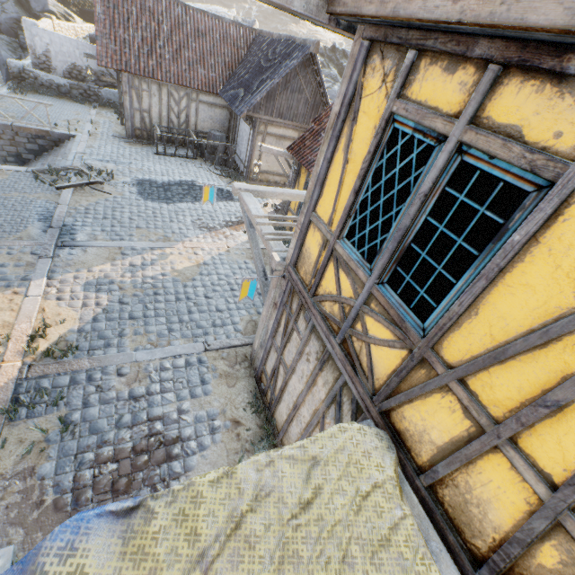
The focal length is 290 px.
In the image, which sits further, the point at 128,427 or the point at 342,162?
the point at 128,427

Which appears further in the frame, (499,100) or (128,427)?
(128,427)

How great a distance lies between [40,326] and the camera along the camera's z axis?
5910 millimetres

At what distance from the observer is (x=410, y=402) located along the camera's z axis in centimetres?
253

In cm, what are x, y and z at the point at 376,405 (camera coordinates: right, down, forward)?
(89, 118, 286)

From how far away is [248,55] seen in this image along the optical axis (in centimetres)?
1536

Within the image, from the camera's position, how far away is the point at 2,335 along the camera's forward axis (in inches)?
219

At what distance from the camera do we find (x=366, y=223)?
2.92m

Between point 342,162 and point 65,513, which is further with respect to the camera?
point 65,513

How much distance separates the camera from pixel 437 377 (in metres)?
2.24

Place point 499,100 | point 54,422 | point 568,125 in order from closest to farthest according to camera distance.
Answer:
point 568,125 → point 499,100 → point 54,422

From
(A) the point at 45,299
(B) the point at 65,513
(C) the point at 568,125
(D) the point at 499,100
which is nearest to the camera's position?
(C) the point at 568,125

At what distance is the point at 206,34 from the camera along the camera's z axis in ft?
49.0

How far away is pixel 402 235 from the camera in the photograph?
8.16 ft

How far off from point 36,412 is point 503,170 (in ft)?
22.4

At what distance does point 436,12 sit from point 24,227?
10.4 metres

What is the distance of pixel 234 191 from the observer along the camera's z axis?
654cm

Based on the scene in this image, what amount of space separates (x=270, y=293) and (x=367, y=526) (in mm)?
3716

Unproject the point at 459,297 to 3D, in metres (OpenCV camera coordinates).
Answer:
(1.23, 0.07, 2.05)

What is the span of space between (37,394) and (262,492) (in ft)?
16.3

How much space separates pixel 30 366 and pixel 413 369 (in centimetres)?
647

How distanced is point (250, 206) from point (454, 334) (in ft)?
16.3

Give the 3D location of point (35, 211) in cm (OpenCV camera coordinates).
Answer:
(-761, -229, 868)
